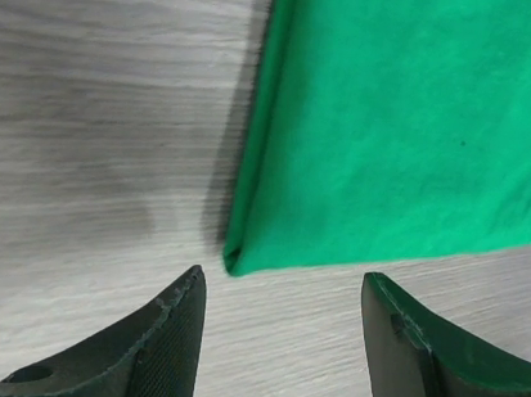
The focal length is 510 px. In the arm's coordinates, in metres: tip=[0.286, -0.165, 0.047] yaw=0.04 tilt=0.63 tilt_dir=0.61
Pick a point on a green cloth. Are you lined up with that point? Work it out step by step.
Green cloth: at (464, 58)
Going straight down, the gripper lands at: (251, 241)
Error right in the picture ~ 0.088 m
Error up in the picture ~ 0.048 m
Picture right, in the arm's axes = (cos(yaw), sin(yaw)) = (cos(0.04), sin(0.04)) = (0.999, 0.040)
Picture up, in the arm's axes = (-sin(yaw), cos(yaw)) = (-0.040, 0.999)
Move = error right * picture right + error up * picture up = 0.088 * (0.999, 0.040) + 0.048 * (-0.040, 0.999) = (0.086, 0.051) m
Goal = tip + move = (0.286, -0.165) + (0.086, 0.051) = (0.372, -0.114) m
Length of the move = sqrt(0.086**2 + 0.051**2) = 0.100 m
Lined up (within 0.02 m)? 0.100 >= 0.02, so no
